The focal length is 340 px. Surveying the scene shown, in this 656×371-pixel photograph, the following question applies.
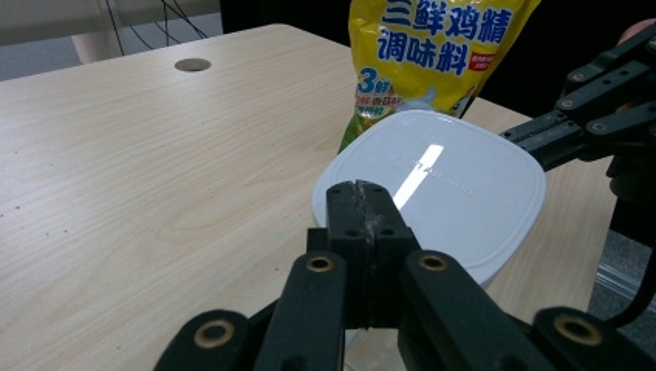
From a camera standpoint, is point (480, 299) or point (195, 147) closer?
point (480, 299)

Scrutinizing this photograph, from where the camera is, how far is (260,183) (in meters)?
0.302

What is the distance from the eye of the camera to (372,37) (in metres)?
0.256

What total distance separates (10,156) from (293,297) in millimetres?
363

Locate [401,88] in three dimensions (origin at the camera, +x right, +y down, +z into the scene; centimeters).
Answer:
(5.9, -7.8, 27.0)

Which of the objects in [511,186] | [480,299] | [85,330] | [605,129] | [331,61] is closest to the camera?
[480,299]

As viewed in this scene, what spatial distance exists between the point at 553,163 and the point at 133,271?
262 millimetres

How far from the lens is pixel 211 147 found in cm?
33.5

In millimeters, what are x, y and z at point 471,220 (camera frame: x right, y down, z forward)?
(53, 13, 123)

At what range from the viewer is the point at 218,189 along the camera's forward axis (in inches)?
11.44

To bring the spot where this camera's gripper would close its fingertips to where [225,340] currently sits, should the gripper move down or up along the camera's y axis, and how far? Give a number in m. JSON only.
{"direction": "down", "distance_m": 0.018}

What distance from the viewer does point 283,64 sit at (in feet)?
1.682

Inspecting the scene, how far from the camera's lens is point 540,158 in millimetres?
172

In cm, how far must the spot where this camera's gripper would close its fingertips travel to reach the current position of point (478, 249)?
4.3

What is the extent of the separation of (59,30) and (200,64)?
1.605ft

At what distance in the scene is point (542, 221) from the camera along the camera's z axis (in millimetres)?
298

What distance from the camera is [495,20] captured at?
0.238 m

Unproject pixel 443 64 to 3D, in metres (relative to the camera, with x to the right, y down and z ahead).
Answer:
(0.086, -0.091, 0.251)

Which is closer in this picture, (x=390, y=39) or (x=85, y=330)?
(x=85, y=330)

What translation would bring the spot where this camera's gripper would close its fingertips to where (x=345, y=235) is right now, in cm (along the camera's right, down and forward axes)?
(-0.5, 0.5, -3.2)

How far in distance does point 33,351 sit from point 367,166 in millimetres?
207

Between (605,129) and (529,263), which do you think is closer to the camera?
(605,129)

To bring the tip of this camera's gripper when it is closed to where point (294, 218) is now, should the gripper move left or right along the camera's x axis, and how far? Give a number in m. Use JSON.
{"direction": "left", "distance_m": 0.037}

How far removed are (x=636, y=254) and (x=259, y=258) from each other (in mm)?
1351

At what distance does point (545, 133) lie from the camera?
0.573 feet

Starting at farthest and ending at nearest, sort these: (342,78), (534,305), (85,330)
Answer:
(342,78) → (534,305) → (85,330)

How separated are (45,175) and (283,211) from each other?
0.672 feet
